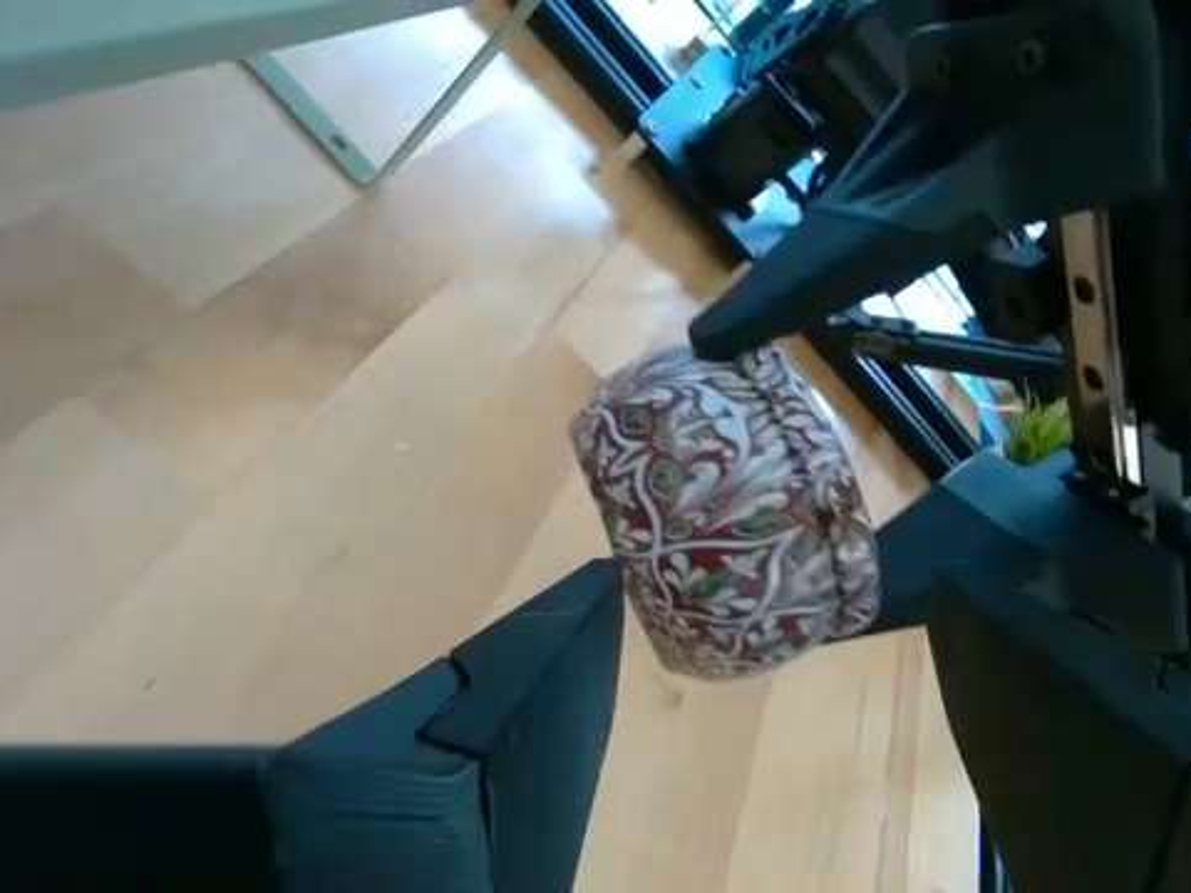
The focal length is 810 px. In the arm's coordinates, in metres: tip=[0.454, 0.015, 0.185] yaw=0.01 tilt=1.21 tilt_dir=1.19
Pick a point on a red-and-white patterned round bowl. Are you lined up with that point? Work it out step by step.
Red-and-white patterned round bowl: pixel (730, 507)
Going straight down, the gripper lands at: (240, 840)
Error right in the image ≈ 0.000 m
Error up in the image ≈ 0.018 m
Image right, in the arm's axes = (cos(yaw), sin(yaw)) = (cos(0.01), sin(0.01)) = (1.000, 0.010)
Image up, in the arm's axes = (-sin(yaw), cos(yaw)) = (-0.010, 1.000)
Move = error right · image right + error up · image up = 0.000 · (1.000, 0.010) + 0.018 · (-0.010, 1.000) = (0.000, 0.018) m
Goal = tip + move = (0.454, 0.015) + (0.000, 0.018) = (0.454, 0.033) m
Length of the move = √(0.000² + 0.018²) = 0.018 m
Lined up (within 0.02 m)? 0.018 < 0.02, so yes
